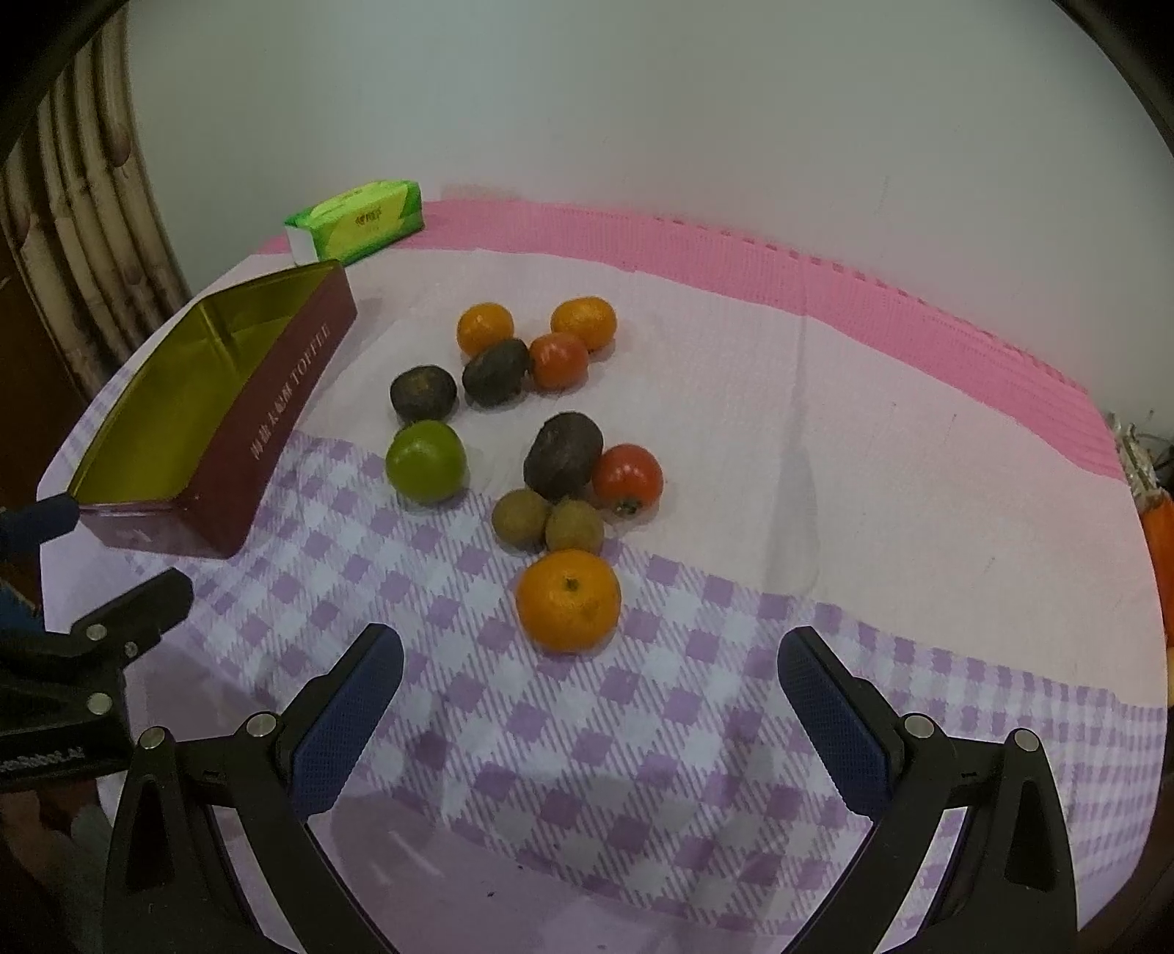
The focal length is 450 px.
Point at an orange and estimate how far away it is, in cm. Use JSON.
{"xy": [569, 597], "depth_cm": 15.1}
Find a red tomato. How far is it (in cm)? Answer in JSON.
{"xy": [625, 478], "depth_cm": 18.4}
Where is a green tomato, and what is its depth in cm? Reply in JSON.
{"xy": [425, 455], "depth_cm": 18.5}
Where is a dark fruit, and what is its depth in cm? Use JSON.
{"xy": [569, 445], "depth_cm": 18.3}
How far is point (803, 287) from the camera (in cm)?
34.3
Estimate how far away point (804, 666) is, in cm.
8.9
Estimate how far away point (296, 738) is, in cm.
5.8
